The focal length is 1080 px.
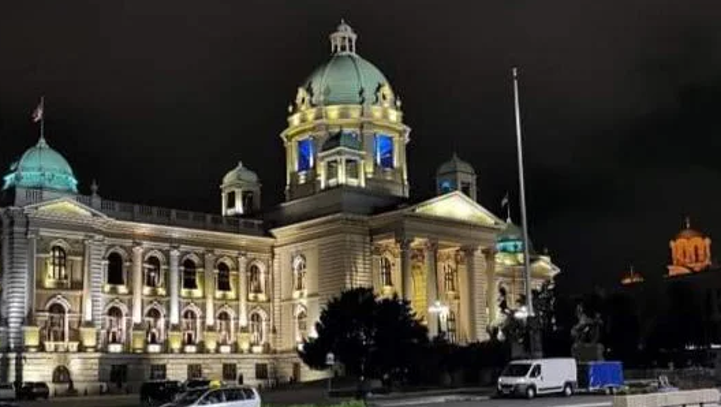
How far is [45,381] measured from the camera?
7835 cm

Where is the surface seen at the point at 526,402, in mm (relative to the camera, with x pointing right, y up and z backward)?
(8055, -9653, -52655)

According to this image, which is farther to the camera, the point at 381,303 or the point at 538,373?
the point at 381,303

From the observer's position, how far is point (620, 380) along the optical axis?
61.9 meters

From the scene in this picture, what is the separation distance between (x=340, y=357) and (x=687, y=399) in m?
34.0

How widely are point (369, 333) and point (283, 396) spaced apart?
28.3ft

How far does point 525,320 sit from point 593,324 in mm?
4739

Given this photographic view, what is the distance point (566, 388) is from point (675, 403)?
15163 mm

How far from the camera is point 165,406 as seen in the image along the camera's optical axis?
3900 centimetres

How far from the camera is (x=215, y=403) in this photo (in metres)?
39.6

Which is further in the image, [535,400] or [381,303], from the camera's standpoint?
[381,303]

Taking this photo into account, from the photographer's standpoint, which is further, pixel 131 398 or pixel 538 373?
pixel 131 398

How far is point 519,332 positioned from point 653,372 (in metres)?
11.9

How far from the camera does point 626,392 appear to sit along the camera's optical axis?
4180 cm

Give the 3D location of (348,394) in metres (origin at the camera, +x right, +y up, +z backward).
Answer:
(-0.71, -11.60, -65.70)

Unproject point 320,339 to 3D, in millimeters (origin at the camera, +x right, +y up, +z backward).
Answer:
(-2802, -9438, -74797)

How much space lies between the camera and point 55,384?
78998mm

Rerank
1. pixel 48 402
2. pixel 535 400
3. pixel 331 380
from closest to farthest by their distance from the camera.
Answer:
pixel 535 400
pixel 48 402
pixel 331 380

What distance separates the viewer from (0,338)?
7883 cm

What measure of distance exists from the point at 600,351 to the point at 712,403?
62.0 ft

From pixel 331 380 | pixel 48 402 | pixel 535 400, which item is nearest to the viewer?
pixel 535 400

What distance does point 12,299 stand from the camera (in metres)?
79.3

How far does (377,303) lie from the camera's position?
244ft
